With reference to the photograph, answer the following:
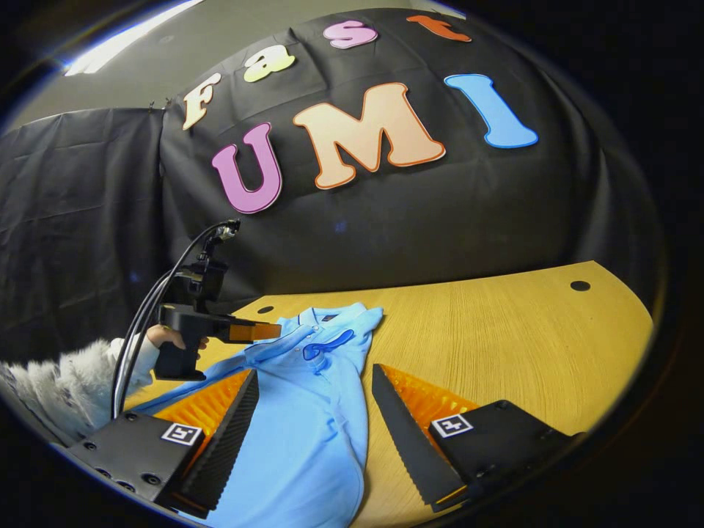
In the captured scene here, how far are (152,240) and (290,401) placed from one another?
94.6 centimetres

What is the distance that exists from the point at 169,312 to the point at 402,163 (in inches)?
23.39

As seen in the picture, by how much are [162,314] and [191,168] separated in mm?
811

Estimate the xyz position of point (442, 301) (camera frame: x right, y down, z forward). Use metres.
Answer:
(0.199, 0.090, 0.478)

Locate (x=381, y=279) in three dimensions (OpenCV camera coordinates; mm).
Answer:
(85, 50, 657)

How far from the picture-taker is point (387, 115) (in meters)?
0.50

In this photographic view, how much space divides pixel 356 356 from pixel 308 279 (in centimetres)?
43.1

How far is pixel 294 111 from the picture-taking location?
1.819 ft

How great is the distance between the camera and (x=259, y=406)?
0.25 meters

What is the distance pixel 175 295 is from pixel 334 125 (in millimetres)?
965

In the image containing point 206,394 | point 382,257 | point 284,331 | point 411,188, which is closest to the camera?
point 206,394

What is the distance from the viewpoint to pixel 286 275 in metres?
0.74

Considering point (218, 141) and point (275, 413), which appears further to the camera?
point (218, 141)

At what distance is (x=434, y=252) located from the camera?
582 millimetres

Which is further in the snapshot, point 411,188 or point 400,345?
point 411,188

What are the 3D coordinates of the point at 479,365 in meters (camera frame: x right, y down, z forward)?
(0.182, 0.152, 0.258)

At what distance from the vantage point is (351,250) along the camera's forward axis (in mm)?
654

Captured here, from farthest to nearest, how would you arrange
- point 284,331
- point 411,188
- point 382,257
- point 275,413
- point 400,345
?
point 382,257 → point 411,188 → point 284,331 → point 400,345 → point 275,413

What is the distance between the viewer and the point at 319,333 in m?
0.45

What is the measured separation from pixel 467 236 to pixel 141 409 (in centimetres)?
80.7

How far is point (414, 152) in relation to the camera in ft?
1.69

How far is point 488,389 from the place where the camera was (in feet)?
0.69
